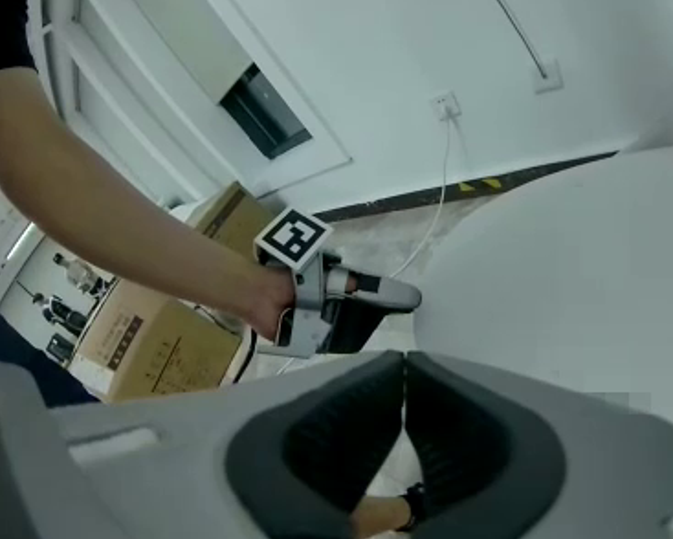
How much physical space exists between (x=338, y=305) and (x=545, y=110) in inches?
34.46

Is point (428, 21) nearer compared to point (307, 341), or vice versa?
point (307, 341)

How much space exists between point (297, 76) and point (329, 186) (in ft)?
2.004

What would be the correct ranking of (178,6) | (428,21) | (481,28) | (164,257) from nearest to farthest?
(164,257), (481,28), (428,21), (178,6)

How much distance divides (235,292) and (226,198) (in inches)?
53.83

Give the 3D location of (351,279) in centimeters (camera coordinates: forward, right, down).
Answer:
(30.9, 1.6, 1.1)

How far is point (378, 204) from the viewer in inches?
54.05

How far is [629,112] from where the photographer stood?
1.464 feet

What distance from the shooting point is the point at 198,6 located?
1.027 metres

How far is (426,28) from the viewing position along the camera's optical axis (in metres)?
0.601

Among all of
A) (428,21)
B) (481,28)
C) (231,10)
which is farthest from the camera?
(231,10)

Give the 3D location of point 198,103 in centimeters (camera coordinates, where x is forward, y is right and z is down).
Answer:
(155.7, -93.2, -99.8)

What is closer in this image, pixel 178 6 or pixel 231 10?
pixel 231 10

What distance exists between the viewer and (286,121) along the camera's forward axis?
1.789 m

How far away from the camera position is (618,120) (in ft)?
1.593

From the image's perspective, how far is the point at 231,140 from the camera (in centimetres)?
174.3

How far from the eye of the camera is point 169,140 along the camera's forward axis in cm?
220.0

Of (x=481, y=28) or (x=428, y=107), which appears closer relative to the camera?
(x=481, y=28)

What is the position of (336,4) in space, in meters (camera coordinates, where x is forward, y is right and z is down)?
(0.661, -0.050, -0.840)

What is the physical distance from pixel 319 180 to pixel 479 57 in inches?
40.46

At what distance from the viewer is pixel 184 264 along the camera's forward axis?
267 mm

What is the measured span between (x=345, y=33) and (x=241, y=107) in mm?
1267

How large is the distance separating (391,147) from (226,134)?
4.035ft
